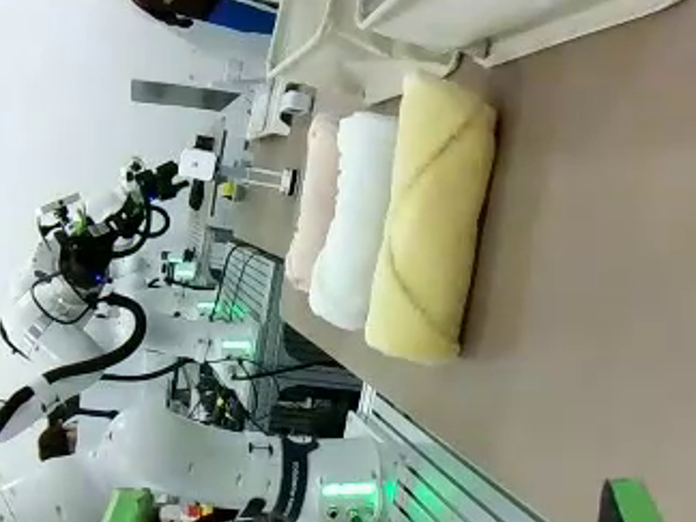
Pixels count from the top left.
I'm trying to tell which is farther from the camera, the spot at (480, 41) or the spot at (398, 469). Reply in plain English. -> The farther one is the spot at (398, 469).
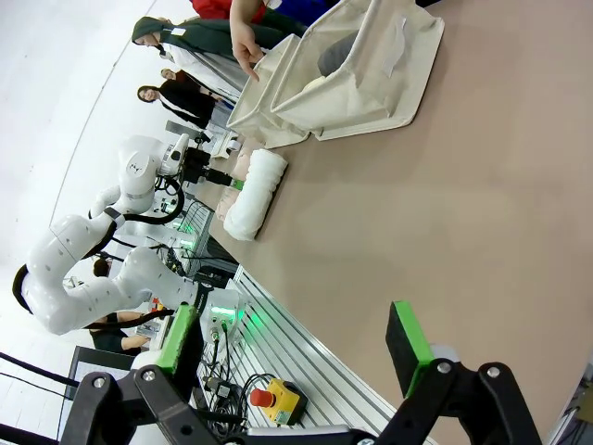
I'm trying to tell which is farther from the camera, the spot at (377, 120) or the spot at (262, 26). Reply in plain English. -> The farther one is the spot at (262, 26).
